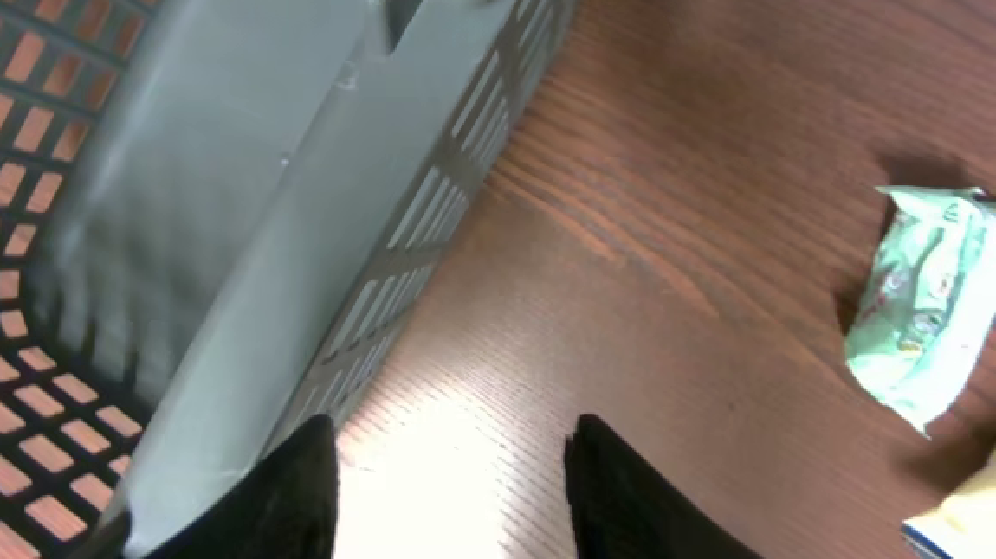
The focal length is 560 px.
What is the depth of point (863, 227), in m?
0.303
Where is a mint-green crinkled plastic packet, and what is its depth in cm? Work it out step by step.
Pixel: (929, 301)
Edges: (901, 415), (949, 191)
Span in pixels = √((949 - 901)² + (415 - 191)²) = 229 px
True span ≈ 11.2 cm
Depth = focal length × true span / span in pixels = 560 × 11.2 / 229 = 27.4 cm
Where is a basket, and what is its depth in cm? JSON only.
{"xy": [201, 116], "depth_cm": 35.2}
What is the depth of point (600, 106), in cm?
33.3
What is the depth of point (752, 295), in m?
0.313
